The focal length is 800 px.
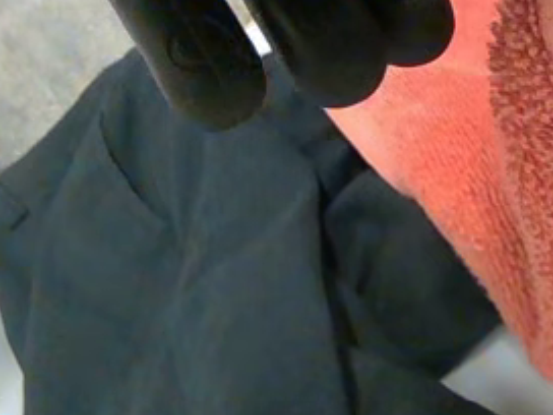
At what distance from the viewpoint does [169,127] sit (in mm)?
413

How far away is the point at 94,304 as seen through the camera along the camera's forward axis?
37.9cm

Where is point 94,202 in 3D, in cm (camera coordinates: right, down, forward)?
(-8.8, -0.4, 42.0)

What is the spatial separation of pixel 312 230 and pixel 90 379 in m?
0.116

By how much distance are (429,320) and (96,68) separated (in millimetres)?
468

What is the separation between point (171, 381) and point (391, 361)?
0.279 feet

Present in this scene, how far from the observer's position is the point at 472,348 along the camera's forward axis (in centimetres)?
25.4

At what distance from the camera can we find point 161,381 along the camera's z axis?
31.0cm

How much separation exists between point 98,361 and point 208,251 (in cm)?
7.1

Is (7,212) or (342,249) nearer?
(342,249)

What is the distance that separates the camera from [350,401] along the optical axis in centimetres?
24.2

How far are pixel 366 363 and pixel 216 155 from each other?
5.66 inches

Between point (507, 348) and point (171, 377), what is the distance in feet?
0.399

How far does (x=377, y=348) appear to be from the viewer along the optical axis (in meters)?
0.270

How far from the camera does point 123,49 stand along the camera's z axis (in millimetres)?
661

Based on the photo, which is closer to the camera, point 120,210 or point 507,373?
point 507,373

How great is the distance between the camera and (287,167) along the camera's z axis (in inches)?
13.70

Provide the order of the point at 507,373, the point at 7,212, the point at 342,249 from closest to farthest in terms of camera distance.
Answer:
the point at 507,373 → the point at 342,249 → the point at 7,212

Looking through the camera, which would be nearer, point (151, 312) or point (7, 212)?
point (151, 312)

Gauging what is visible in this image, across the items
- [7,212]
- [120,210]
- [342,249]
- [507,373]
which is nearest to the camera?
[507,373]

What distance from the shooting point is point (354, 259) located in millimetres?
302

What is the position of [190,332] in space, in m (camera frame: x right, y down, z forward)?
(-0.029, 0.043, 0.299)

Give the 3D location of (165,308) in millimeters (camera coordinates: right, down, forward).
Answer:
(-42, 39, 337)
